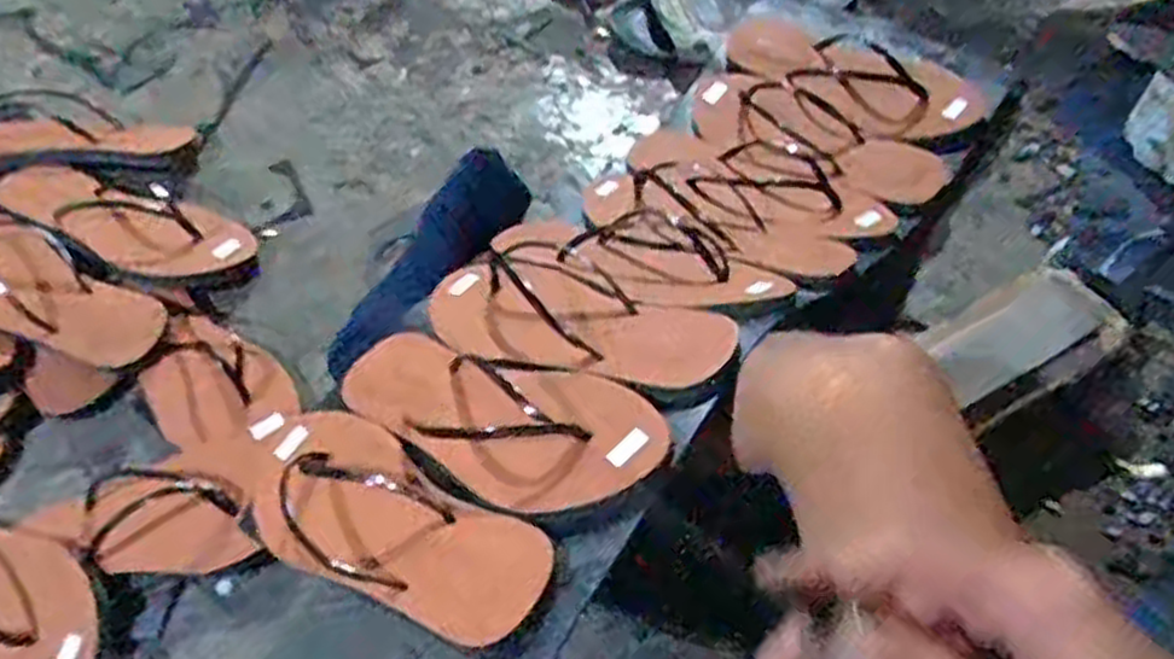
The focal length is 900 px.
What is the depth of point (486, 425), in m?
0.538
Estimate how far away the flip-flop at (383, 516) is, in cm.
52.7
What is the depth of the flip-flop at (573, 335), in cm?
60.5
